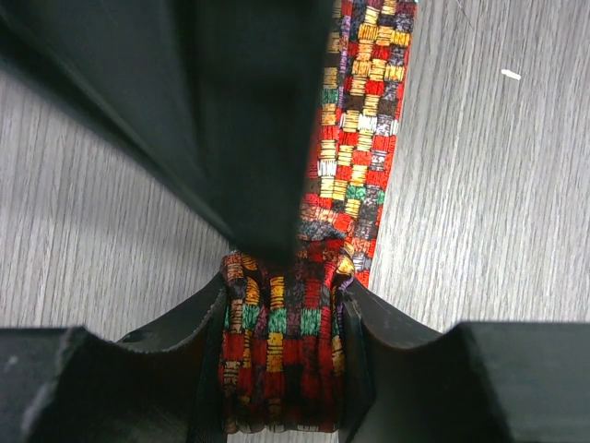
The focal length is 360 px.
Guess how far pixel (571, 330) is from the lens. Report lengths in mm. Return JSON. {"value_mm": 35}
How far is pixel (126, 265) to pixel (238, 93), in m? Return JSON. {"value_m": 0.116}
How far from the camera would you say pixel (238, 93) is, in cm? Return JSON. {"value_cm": 6.5}
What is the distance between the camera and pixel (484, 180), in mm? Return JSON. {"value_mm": 154}
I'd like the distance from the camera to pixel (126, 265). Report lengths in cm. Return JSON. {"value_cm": 15.4}
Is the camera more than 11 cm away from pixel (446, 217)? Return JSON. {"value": true}
